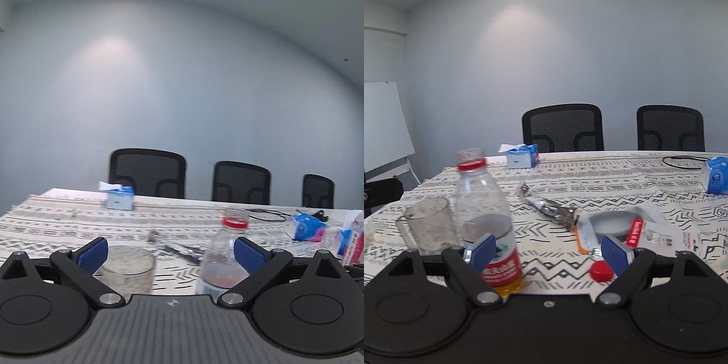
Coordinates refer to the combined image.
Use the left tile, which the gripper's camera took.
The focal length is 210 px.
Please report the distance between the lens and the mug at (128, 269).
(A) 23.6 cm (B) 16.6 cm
(A) 23.6 cm
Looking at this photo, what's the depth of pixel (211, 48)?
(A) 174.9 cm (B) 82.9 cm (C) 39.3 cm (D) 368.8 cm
(A) 174.9 cm
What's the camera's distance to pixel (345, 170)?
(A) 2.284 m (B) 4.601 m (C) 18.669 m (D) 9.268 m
(A) 2.284 m
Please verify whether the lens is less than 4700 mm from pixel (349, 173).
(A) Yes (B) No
(A) Yes
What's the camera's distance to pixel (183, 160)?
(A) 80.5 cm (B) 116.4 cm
(B) 116.4 cm
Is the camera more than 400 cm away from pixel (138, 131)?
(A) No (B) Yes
(A) No
